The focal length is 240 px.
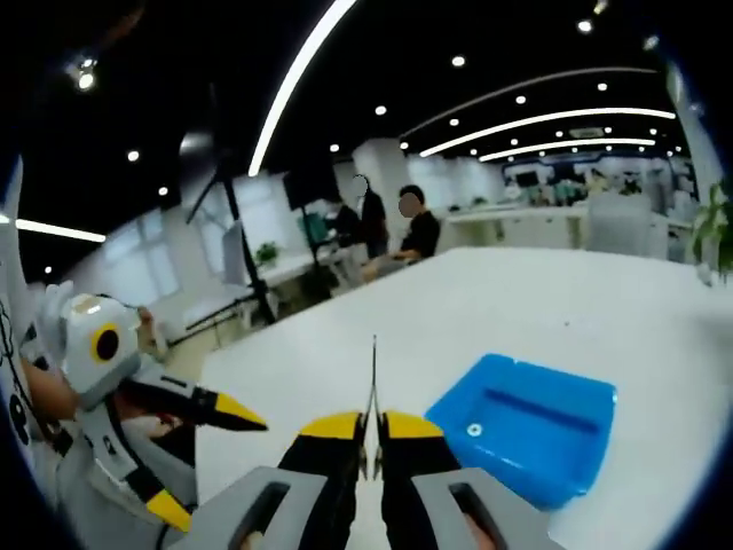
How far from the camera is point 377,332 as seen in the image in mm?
504

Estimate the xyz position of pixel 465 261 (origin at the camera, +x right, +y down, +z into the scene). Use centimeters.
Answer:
(34.9, -10.9, 83.4)

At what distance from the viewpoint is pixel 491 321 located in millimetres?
418

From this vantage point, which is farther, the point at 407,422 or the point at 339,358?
the point at 339,358

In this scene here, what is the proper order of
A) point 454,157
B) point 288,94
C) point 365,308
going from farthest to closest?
1. point 454,157
2. point 288,94
3. point 365,308

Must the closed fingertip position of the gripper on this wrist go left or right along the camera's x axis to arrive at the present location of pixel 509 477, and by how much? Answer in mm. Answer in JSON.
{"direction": "right", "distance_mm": 107}

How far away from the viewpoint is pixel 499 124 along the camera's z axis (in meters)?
2.968

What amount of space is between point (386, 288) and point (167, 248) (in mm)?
4459

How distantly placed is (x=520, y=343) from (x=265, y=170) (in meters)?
4.490

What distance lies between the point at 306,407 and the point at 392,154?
13.119ft

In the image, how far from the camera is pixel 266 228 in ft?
12.249

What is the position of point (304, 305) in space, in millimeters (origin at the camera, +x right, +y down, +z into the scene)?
(-691, 143, 2476)

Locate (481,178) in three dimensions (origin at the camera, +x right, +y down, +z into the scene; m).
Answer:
(2.474, -2.519, 4.547)

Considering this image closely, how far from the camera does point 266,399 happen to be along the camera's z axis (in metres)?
0.360

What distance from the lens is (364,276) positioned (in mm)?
2266

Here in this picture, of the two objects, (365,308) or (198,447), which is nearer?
(198,447)

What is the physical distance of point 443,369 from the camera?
0.336 meters

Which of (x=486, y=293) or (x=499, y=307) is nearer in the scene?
(x=499, y=307)

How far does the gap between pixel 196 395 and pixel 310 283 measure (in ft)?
7.743

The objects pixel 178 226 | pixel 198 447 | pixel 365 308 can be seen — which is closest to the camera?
pixel 198 447

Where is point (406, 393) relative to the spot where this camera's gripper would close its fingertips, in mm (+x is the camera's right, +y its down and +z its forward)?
(45, 78, 184)

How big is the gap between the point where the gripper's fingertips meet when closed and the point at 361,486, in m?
0.145

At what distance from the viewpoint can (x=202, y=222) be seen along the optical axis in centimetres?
337.9

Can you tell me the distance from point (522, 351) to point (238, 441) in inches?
17.49

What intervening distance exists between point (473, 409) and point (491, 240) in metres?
2.820

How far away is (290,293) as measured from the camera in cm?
244.5

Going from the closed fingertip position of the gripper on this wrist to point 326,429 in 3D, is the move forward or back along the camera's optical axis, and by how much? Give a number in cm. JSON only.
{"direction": "back", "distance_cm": 4.3}
